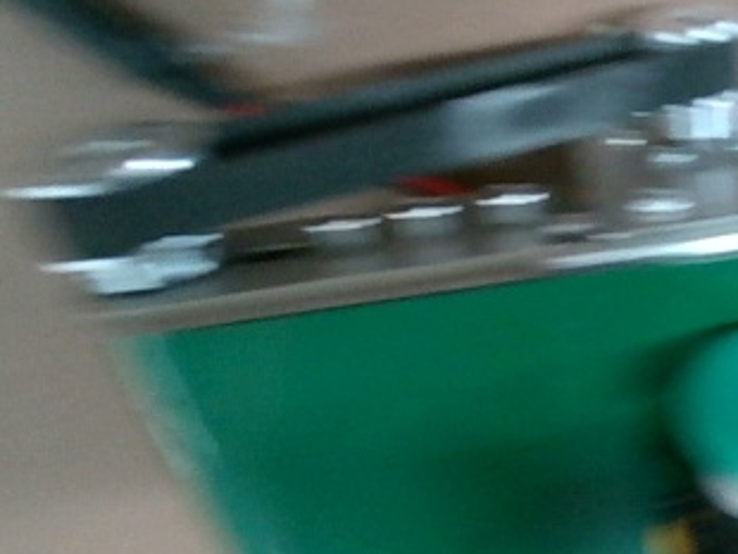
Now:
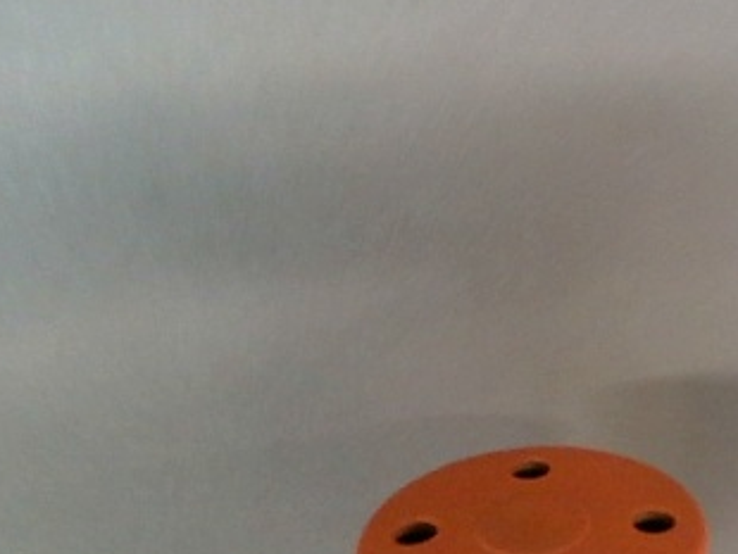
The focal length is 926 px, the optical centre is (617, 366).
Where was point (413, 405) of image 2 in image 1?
out of view
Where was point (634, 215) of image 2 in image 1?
out of view
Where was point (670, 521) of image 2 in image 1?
out of view
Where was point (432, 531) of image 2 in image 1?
out of view
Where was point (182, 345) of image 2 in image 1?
out of view
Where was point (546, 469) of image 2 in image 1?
out of view
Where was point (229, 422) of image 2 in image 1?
out of view
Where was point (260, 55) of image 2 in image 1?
out of view
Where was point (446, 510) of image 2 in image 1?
out of view
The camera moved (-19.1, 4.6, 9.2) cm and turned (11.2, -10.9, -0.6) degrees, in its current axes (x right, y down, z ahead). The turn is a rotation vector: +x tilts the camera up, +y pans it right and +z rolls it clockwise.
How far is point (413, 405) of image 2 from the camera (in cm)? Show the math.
Same point in image 1: out of view, so can't triangulate
Estimated depth ≈ 17.1 cm
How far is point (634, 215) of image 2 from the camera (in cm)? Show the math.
Same point in image 1: out of view, so can't triangulate
Estimated depth ≈ 15.4 cm
